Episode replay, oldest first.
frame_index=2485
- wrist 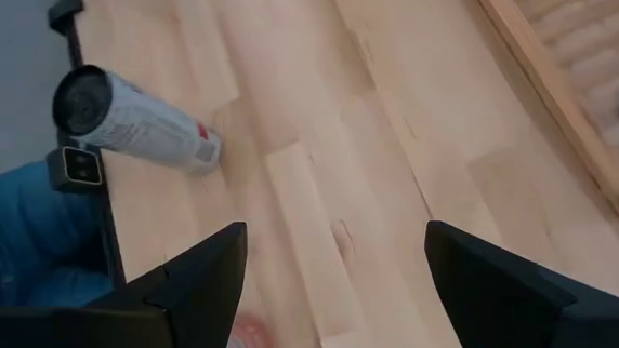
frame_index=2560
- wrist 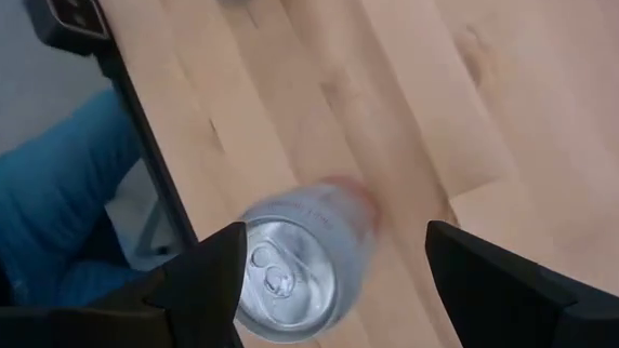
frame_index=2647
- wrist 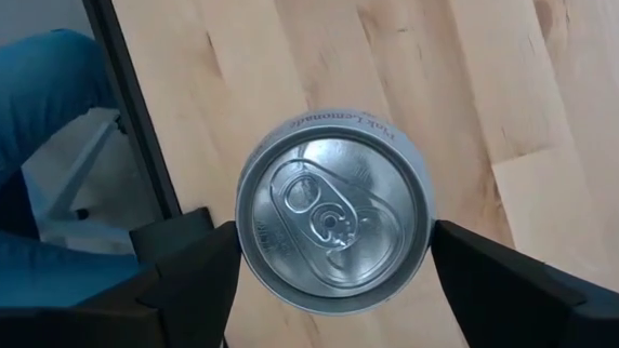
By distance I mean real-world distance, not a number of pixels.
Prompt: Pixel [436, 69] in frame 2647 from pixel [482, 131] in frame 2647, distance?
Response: 44 millimeters

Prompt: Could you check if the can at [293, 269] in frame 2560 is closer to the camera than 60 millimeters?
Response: nope

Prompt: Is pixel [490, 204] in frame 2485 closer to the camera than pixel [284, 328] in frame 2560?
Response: nope

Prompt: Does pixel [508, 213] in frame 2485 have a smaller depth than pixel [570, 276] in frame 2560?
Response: nope

